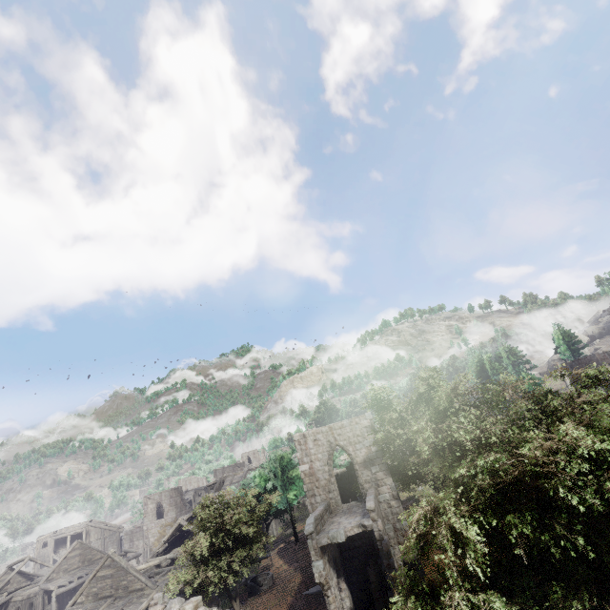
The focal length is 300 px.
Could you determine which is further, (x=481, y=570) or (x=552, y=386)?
(x=552, y=386)

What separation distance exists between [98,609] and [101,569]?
2.65m

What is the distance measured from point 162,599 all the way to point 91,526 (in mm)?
53572

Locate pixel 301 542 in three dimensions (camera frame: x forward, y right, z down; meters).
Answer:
(29.36, -0.32, 22.89)

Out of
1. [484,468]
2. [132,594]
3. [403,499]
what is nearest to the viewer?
[484,468]

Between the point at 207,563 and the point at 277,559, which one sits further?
the point at 277,559

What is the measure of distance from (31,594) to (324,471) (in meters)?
40.5

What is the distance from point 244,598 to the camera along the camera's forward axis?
23141 mm

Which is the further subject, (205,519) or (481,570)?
(205,519)

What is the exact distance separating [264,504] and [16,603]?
3717 centimetres

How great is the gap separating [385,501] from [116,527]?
65535mm

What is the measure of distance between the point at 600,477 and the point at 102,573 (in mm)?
35536

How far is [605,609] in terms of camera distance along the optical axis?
6789 mm

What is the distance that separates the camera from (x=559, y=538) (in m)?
8.64

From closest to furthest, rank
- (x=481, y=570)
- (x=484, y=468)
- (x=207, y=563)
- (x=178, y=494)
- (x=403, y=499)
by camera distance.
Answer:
(x=484, y=468), (x=481, y=570), (x=207, y=563), (x=403, y=499), (x=178, y=494)

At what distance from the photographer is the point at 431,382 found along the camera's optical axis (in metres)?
21.4

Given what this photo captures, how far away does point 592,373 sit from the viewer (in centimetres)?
1016

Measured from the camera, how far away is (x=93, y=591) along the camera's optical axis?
2536 cm

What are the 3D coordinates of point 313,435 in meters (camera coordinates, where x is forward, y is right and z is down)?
(22.56, 0.60, 9.62)

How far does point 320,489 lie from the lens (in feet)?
69.4

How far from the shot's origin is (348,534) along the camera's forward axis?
1563 cm

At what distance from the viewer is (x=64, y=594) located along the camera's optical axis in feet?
118

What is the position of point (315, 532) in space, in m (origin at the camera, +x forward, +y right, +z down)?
(15.67, 0.56, 11.68)
